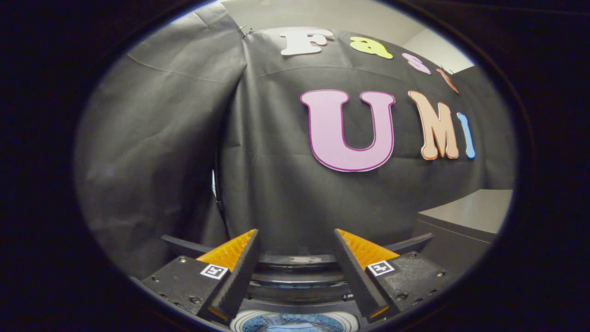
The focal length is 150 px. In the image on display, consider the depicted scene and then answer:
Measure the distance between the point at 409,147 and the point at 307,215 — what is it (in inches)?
14.61

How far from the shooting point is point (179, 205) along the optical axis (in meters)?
0.231

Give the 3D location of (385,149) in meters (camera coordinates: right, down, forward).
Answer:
(0.236, -0.071, 0.362)

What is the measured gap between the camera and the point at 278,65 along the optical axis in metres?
0.390

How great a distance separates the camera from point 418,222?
184 mm

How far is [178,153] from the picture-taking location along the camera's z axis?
0.224 m

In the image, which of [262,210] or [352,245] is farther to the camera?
[262,210]

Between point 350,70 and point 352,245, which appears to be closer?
point 352,245

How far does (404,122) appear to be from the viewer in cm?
35.3

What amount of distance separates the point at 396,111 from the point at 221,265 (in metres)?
0.529

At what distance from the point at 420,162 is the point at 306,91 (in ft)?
1.389

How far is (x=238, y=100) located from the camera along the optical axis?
36.3 cm

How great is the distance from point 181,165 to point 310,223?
35.0cm

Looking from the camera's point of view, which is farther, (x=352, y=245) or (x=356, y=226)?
(x=356, y=226)

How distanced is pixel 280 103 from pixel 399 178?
1.373ft

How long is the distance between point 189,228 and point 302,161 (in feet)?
1.119

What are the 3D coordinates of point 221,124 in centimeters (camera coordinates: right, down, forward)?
(-20.9, -14.9, 35.3)

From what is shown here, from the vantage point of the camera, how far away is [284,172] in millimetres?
386

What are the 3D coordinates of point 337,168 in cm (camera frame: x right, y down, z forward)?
(9.8, -0.9, 37.8)

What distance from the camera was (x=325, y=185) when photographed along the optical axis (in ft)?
1.252

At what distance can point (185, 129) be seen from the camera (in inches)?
9.14
